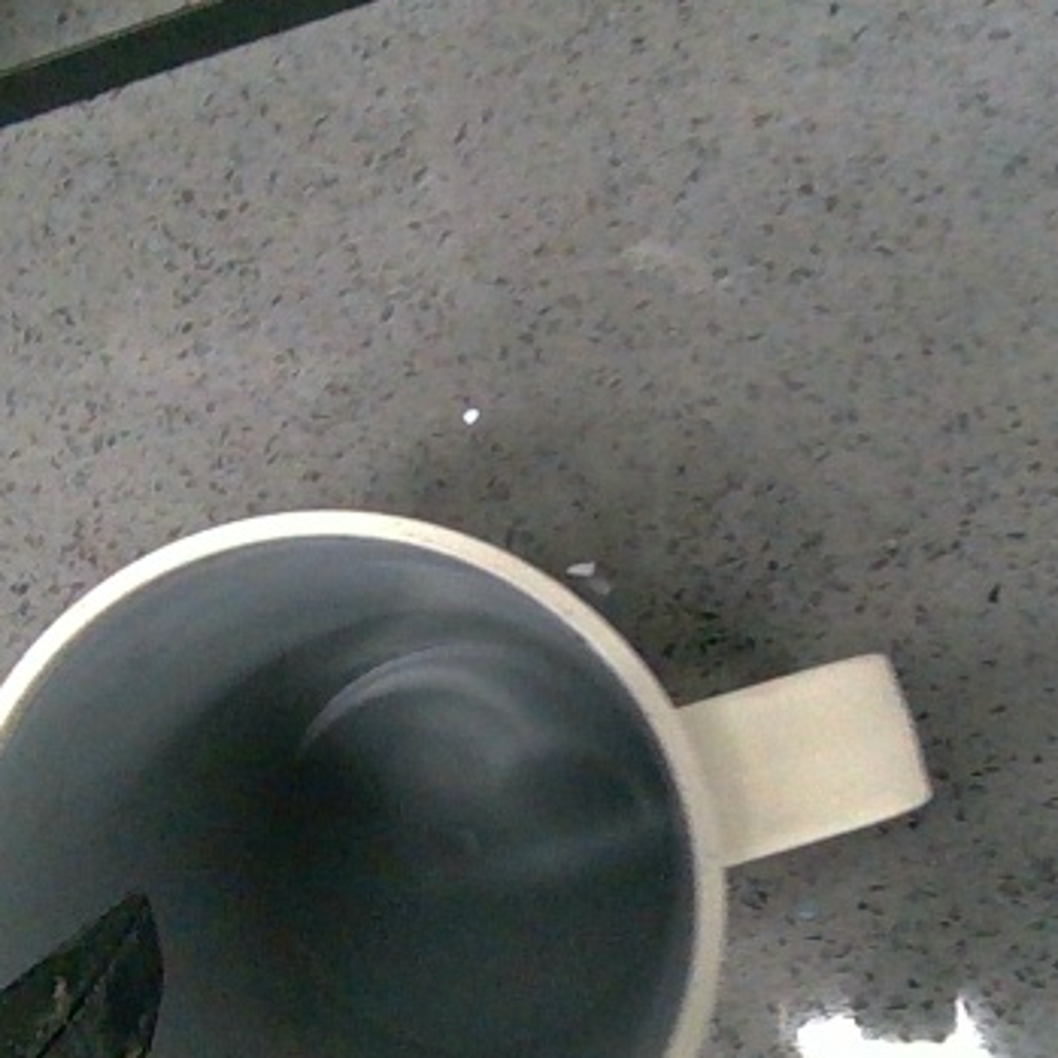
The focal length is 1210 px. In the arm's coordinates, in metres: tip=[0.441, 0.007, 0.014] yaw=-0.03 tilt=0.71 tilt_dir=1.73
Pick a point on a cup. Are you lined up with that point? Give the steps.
Cup: at (422, 823)
Going straight down, the gripper lands at: (648, 911)
Error right in the image ≈ -0.044 m
Error up in the image ≈ 0.011 m
Image right, in the arm's axes = (cos(yaw), sin(yaw)) = (cos(-0.03), sin(-0.03)) = (1.000, -0.030)
Image up, in the arm's axes = (-sin(yaw), cos(yaw)) = (0.030, 1.000)
Move = error right · image right + error up · image up = -0.044 · (1.000, -0.030) + 0.011 · (0.030, 1.000) = (-0.044, 0.012) m
Target = tip + move = (0.441, 0.007) + (-0.044, 0.012) = (0.397, 0.019) m
Length of the move = √((-0.044)² + 0.012²) = 0.046 m
Lined up (within 0.02 m)? 0.046 ≥ 0.02, so no
